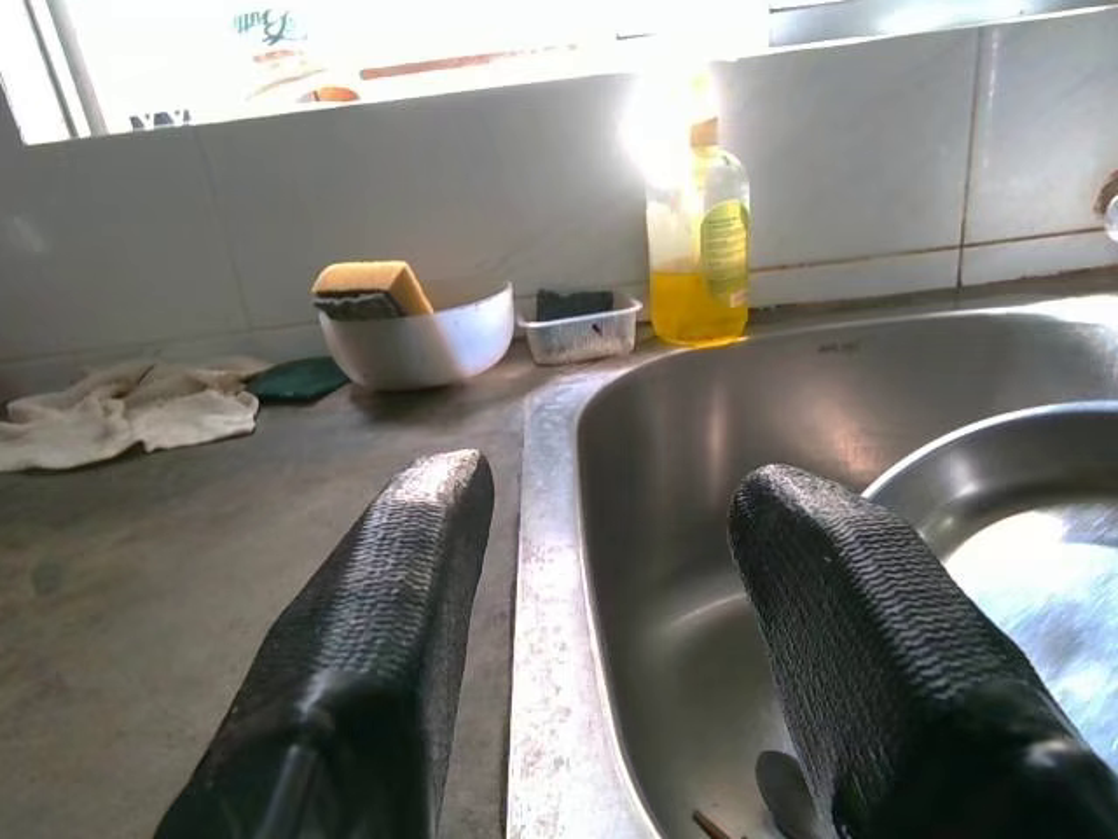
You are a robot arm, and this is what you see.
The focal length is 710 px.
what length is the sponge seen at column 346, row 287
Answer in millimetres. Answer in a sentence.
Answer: The object referred to as the sponge seen at column 346, row 287 is roughly 72 millimetres long.
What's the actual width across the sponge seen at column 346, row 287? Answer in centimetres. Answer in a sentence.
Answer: Side to side, the width of the sponge seen at column 346, row 287 is about 3.4 centimetres.
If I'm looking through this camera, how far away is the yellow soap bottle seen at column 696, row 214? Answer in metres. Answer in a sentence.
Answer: The camera is separated from the yellow soap bottle seen at column 696, row 214 by 0.497 metres.
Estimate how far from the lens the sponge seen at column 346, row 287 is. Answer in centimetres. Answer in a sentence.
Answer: The z-distance from the camera to the sponge seen at column 346, row 287 is 45.7 centimetres.
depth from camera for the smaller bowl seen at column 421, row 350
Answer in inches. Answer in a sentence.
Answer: The camera sees the smaller bowl seen at column 421, row 350 at a depth of 18.6 inches.
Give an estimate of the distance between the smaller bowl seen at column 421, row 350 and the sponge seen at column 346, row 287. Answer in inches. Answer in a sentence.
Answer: The smaller bowl seen at column 421, row 350 and the sponge seen at column 346, row 287 sit about 2.4 inches from each other.
